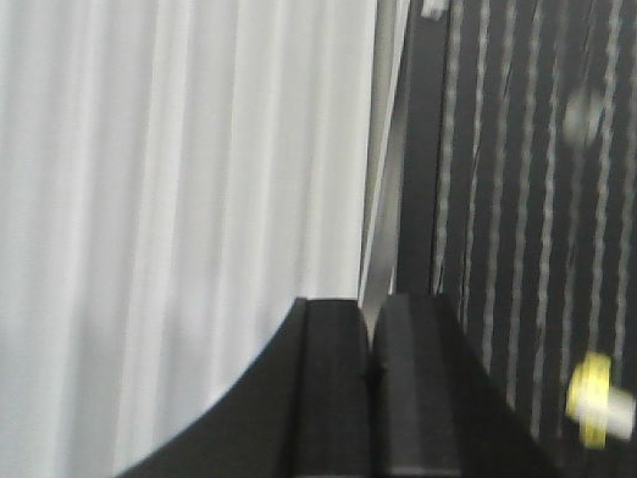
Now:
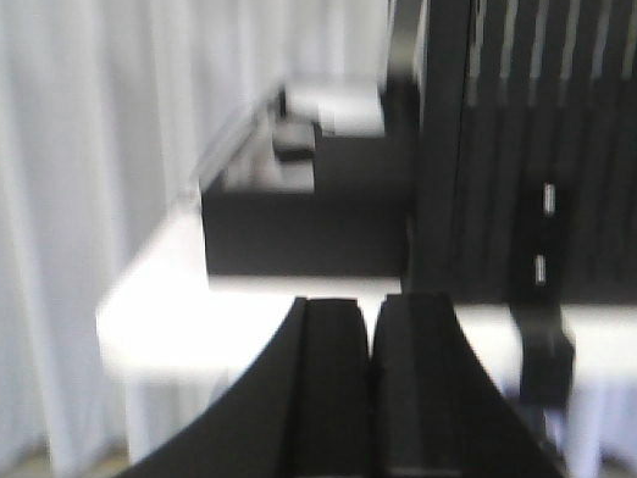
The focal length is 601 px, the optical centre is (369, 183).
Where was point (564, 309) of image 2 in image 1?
out of view
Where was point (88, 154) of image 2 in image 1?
[40, 425]
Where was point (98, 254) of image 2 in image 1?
out of view
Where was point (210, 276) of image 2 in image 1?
out of view
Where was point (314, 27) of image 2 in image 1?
[287, 301]
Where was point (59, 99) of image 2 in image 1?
[22, 365]
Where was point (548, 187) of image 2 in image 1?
out of view
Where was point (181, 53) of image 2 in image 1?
[155, 323]
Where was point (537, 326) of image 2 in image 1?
out of view
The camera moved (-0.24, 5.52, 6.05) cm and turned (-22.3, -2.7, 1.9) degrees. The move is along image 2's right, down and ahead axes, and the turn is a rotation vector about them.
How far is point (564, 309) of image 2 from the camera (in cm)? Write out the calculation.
Match in image 1: out of view, so can't triangulate
Depth by eye ≈ 36.7 cm
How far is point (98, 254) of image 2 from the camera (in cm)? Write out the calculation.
Match in image 1: out of view, so can't triangulate
Depth by eye ≈ 117.5 cm
